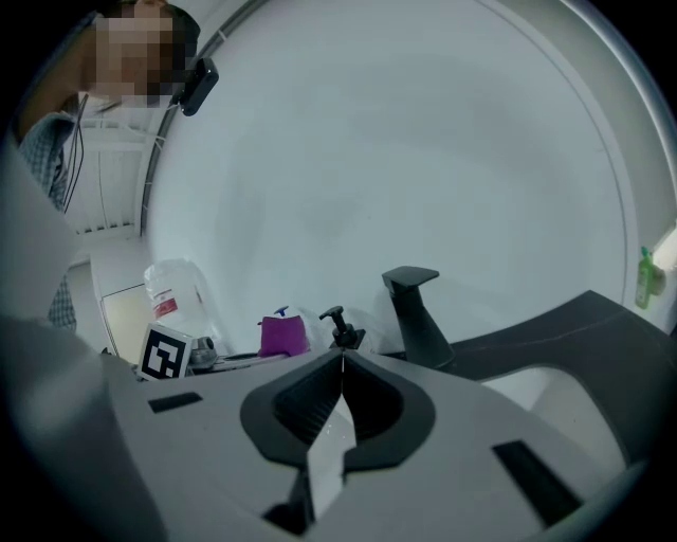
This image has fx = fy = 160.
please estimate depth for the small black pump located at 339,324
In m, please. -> I'd say 0.314 metres.
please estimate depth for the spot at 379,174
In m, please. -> I'd say 0.256 metres.
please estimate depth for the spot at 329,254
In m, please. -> I'd say 0.332 metres.
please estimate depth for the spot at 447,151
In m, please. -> I'd say 0.200 metres.
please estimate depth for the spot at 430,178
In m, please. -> I'd say 0.224 metres.
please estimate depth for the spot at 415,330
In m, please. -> I'd say 0.178 metres.
